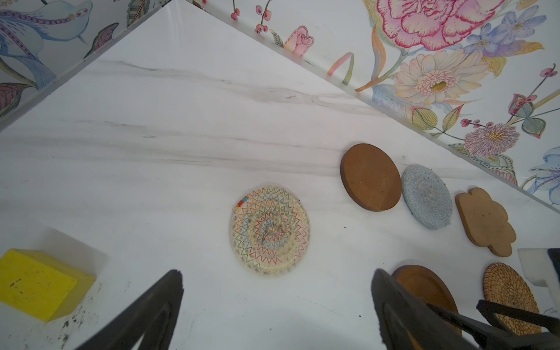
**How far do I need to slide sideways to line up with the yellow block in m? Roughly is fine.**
0.19 m to the left

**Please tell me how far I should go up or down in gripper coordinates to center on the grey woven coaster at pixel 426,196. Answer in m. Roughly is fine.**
0.10 m down

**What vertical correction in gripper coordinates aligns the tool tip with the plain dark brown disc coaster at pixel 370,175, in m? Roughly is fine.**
0.06 m down

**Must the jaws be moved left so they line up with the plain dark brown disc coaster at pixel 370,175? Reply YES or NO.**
NO

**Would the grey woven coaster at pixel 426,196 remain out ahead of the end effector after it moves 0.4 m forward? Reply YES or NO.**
NO

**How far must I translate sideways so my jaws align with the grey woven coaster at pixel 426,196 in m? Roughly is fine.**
0.26 m to the right

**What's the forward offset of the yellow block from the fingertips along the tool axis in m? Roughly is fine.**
0.04 m

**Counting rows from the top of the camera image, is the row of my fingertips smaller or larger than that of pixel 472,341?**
smaller

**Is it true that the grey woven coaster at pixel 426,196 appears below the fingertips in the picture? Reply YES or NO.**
NO

